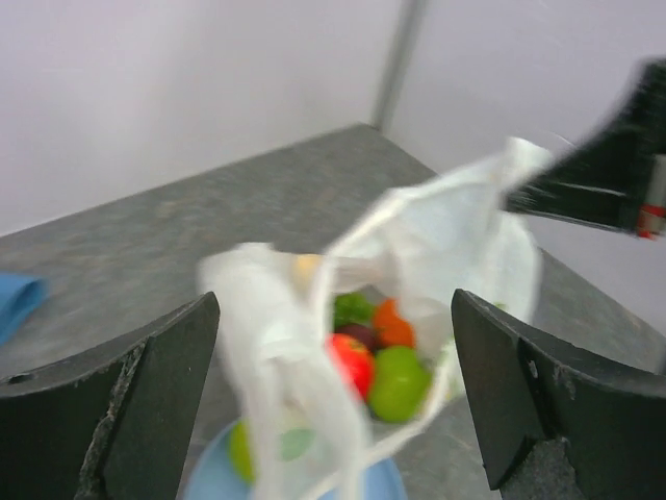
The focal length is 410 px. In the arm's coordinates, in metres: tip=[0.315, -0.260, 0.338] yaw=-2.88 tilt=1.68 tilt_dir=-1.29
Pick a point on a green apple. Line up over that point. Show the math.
Green apple: at (398, 382)
Where the gripper would land: below the picture
Offset right in the picture: about 0.108 m
Offset up in the picture: about 0.111 m
Picture right, in the arm's axes = (cos(yaw), sin(yaw)) = (cos(-2.88), sin(-2.88)) = (-0.966, -0.259)
Picture up, in the arm's axes = (-sin(yaw), cos(yaw)) = (0.259, -0.966)
Move = offset right * picture right + offset up * picture up = 0.108 * (-0.966, -0.259) + 0.111 * (0.259, -0.966) = (-0.076, -0.135) m
Target = tip + move = (0.315, -0.260) + (-0.076, -0.135) = (0.239, -0.395) m
Length of the move = sqrt((-0.076)^2 + (-0.135)^2) = 0.155 m
Lined up before the move (within 0.02 m)? 0.155 >= 0.02, so no
